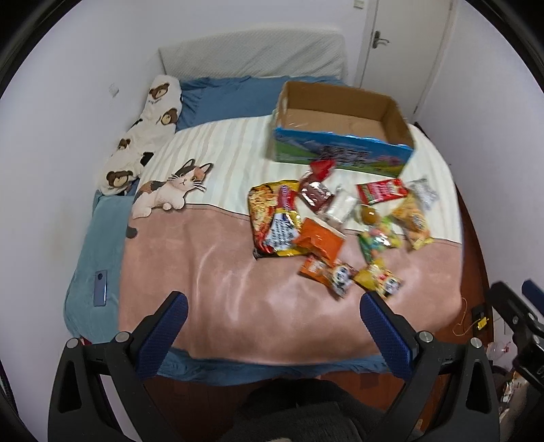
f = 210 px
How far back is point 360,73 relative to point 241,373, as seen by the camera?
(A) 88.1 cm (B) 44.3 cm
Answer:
(A)
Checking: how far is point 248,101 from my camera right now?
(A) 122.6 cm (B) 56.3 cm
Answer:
(A)
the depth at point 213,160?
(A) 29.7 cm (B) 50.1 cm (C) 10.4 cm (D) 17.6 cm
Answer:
(B)
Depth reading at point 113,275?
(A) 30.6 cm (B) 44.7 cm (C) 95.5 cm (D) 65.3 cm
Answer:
(D)
